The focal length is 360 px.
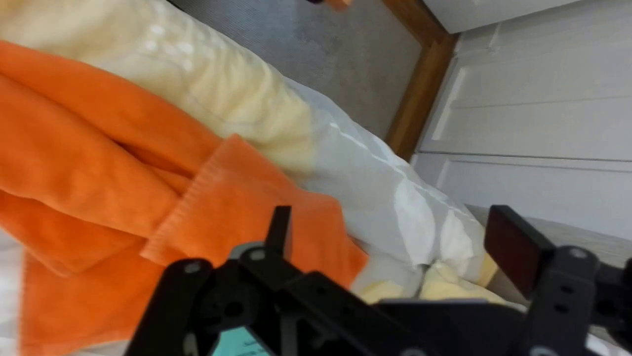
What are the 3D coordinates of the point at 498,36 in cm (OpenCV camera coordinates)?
(76.8, -60.9, 154.9)

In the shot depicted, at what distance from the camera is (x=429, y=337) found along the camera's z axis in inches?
3.27

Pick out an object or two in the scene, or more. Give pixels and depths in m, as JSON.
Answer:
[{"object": "towel", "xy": [247, 212], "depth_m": 0.403}]

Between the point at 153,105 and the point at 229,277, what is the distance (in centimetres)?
32.0

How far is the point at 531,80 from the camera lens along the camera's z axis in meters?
1.35

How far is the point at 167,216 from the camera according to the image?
1.215ft

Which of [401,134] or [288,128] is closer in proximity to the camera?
[288,128]

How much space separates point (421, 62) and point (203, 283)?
5.410 feet

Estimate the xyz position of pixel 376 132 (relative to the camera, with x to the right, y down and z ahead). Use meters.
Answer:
(0.239, -0.194, 1.490)

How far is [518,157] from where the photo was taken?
1269 millimetres

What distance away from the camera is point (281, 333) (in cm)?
9.8

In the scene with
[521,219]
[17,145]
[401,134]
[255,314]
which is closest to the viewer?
[255,314]

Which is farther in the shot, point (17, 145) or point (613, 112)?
point (613, 112)

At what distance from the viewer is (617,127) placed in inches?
42.35

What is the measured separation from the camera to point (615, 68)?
114.8cm

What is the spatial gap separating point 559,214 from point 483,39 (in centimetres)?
88.6

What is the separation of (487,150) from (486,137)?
0.06 m

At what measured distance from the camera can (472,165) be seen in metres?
1.40
